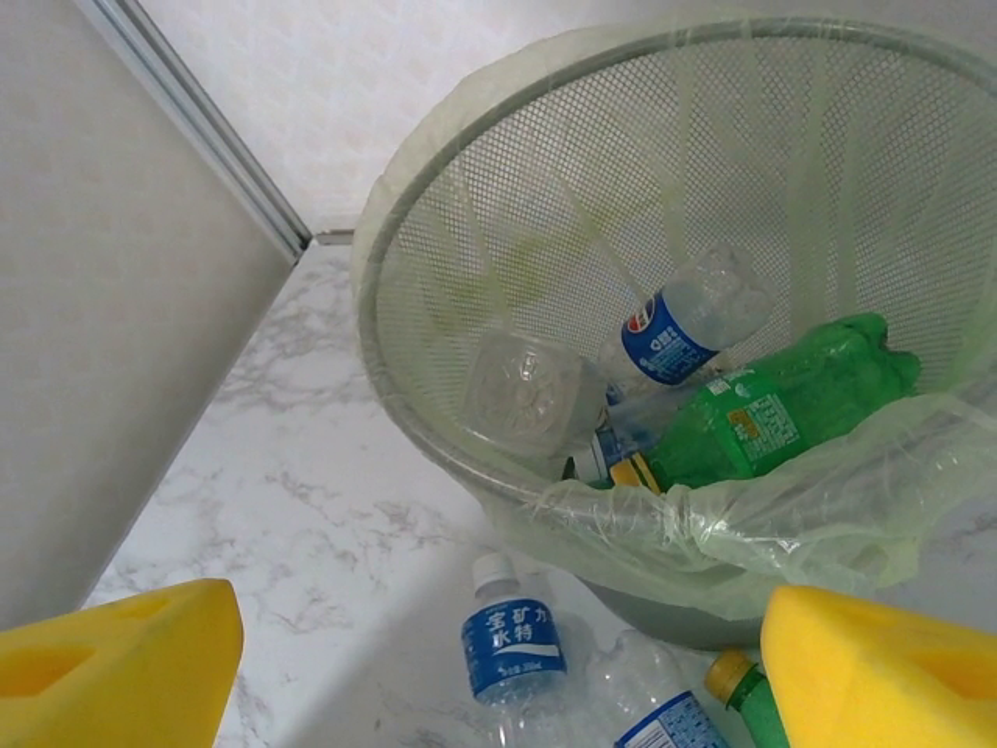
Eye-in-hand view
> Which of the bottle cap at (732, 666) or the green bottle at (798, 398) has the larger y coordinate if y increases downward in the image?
the bottle cap
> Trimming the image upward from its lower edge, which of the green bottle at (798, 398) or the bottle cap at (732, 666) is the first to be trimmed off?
the bottle cap
